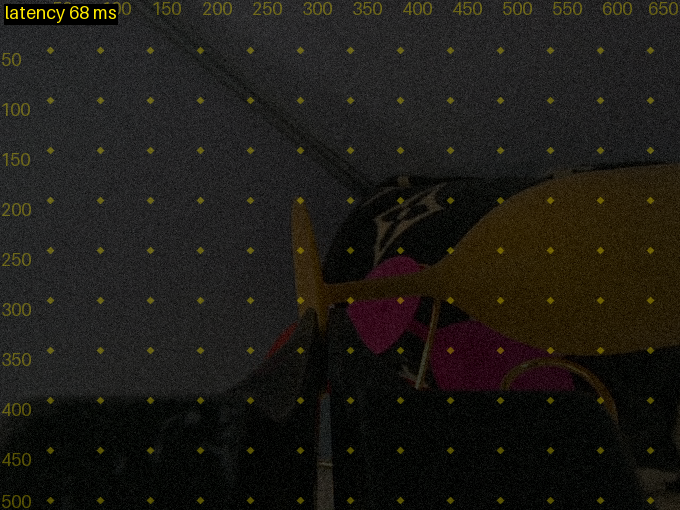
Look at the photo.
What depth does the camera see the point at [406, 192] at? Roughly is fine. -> 26 in
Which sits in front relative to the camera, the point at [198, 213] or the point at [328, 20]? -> The point at [328, 20]
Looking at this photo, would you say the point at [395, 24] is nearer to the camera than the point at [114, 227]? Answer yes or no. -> Yes
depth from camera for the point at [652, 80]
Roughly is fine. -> 14 in
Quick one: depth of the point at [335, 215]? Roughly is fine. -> 36 in
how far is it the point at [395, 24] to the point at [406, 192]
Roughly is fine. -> 10 in
